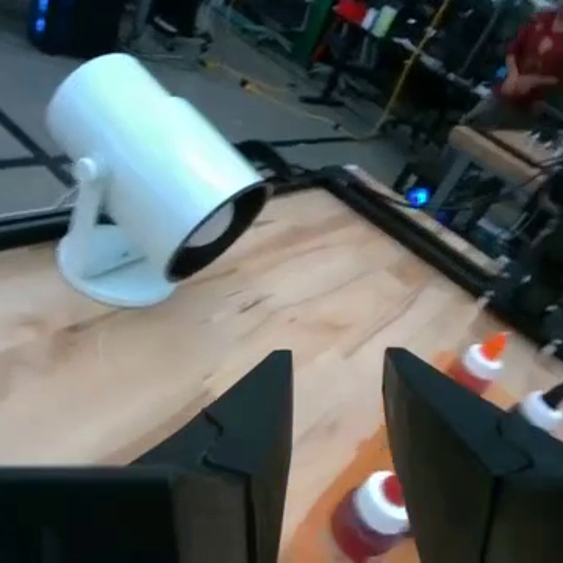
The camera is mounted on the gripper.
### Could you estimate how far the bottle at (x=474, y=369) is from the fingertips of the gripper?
Approximately 325 millimetres.

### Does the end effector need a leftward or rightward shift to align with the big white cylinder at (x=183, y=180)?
Should be left.

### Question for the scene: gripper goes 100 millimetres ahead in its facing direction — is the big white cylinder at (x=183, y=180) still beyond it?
Yep

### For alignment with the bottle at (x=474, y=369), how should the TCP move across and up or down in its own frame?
Move the gripper 131 millimetres right and 144 millimetres down.

